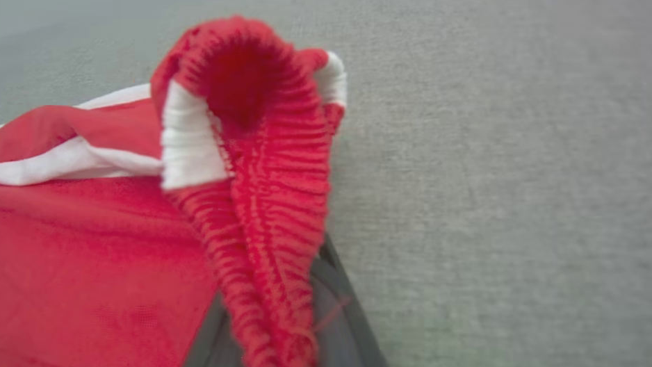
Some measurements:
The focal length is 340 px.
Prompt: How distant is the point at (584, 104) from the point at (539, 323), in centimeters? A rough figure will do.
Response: Roughly 9 cm in a straight line.

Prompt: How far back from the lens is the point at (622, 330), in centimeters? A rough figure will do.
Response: Approximately 9 cm.

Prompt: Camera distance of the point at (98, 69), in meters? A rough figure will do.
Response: That's 0.20 m.

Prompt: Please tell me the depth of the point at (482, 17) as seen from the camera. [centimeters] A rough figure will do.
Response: It's 19 cm away.

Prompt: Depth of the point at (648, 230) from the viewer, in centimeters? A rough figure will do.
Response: Somewhere near 11 cm.

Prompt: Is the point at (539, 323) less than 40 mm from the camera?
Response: nope

